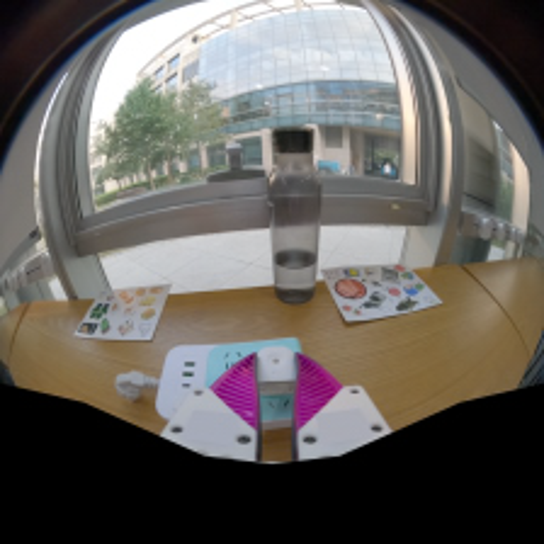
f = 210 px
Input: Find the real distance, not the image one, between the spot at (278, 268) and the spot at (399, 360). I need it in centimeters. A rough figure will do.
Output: 22 cm.
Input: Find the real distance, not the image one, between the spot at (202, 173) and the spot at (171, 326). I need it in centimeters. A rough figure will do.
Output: 31 cm.
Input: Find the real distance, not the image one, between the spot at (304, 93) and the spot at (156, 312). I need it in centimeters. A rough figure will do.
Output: 52 cm.
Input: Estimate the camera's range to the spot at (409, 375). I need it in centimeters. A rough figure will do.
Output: 20 cm.
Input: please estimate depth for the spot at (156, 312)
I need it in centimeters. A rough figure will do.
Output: 32 cm.
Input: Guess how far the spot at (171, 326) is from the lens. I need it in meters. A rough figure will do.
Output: 0.30 m.
